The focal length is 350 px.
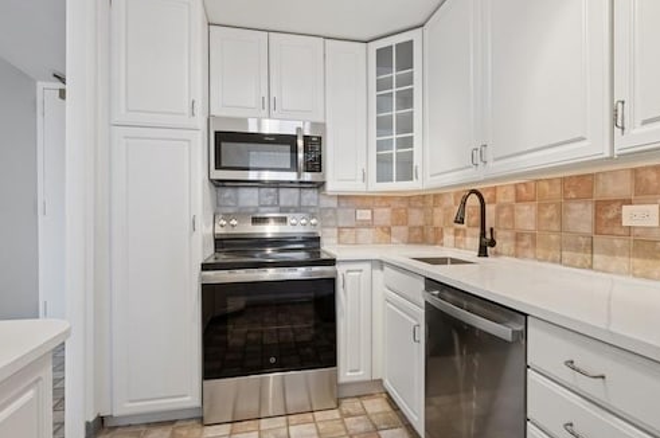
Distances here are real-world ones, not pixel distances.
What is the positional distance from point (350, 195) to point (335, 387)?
1325 mm

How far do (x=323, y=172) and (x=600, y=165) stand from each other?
152 centimetres

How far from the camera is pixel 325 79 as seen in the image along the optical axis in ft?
7.85

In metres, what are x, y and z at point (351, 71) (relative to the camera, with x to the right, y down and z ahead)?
(0.15, -1.03, 2.43)

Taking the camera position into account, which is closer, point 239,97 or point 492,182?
point 492,182

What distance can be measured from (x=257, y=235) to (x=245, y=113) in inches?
33.0

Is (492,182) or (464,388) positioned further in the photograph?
(492,182)

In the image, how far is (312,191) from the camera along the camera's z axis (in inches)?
103

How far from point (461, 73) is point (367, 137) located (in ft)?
2.63

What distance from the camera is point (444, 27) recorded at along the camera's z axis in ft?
6.48

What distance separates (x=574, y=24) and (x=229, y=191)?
2093 mm

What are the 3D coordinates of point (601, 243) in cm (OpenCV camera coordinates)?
(111, 10, 143)

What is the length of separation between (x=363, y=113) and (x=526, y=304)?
69.7 inches

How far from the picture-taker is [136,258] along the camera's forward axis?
191 cm

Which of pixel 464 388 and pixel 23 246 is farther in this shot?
pixel 23 246

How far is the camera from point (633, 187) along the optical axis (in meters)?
1.29

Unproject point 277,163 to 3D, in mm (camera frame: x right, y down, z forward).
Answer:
(-338, -364, 2276)

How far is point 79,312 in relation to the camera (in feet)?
5.84

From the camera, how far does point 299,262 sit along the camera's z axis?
2044 millimetres

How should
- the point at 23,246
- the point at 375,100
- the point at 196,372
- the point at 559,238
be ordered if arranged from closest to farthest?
the point at 559,238, the point at 196,372, the point at 375,100, the point at 23,246

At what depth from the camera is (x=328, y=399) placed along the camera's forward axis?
2125 millimetres

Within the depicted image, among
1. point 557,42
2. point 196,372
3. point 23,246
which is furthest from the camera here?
point 23,246

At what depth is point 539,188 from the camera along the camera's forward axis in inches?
68.4
